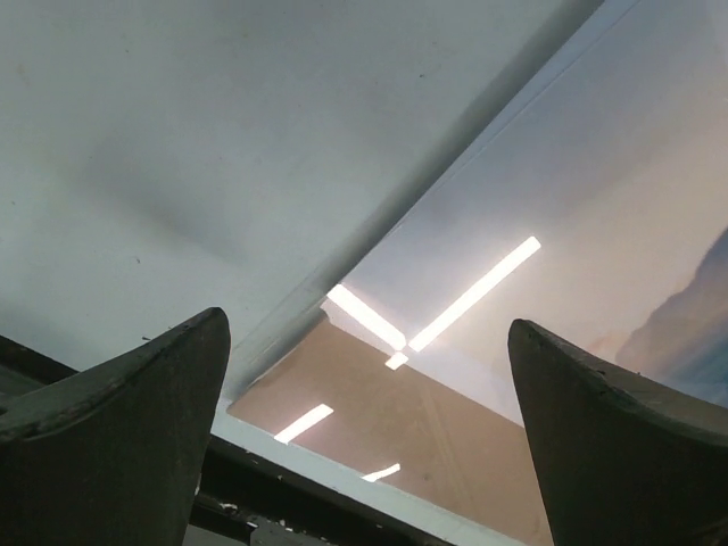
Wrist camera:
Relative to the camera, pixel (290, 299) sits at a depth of 18 cm.
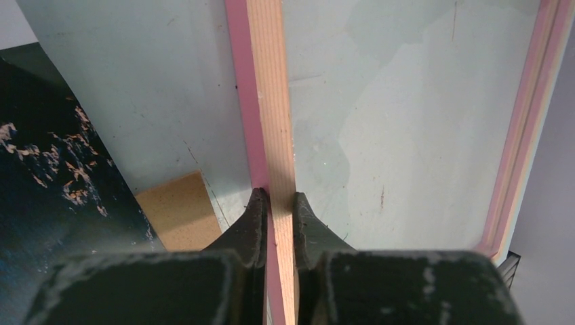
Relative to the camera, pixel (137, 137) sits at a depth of 11 cm.
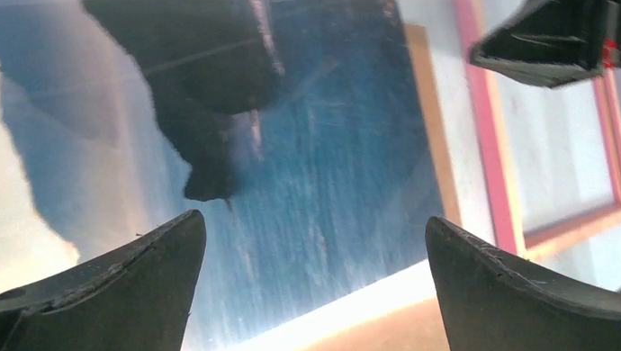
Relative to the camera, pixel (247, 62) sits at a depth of 26 cm.
